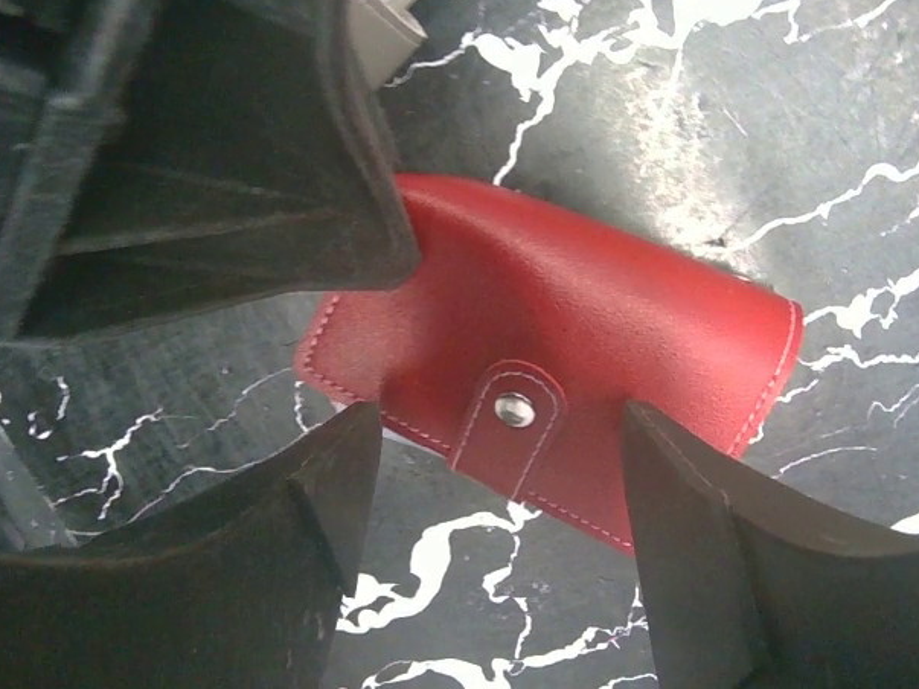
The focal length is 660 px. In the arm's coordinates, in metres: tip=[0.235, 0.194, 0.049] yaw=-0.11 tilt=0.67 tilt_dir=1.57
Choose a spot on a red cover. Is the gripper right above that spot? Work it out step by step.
Red cover: at (552, 311)
Where the gripper would land: (499, 410)
Error right in the picture ≈ 0.012 m
Error up in the picture ≈ 0.023 m
Picture right, in the arm's axes = (cos(yaw), sin(yaw)) = (cos(-0.11), sin(-0.11)) = (0.994, -0.110)
Picture up, in the arm's axes = (-sin(yaw), cos(yaw)) = (0.110, 0.994)
Move = error right · picture right + error up · picture up = 0.012 · (0.994, -0.110) + 0.023 · (0.110, 0.994) = (0.014, 0.022) m
Goal = tip + move = (0.235, 0.194) + (0.014, 0.022) = (0.249, 0.216) m
Length of the move = √(0.014² + 0.022²) = 0.026 m
Lined up (within 0.02 m)? 0.026 ≥ 0.02, so no
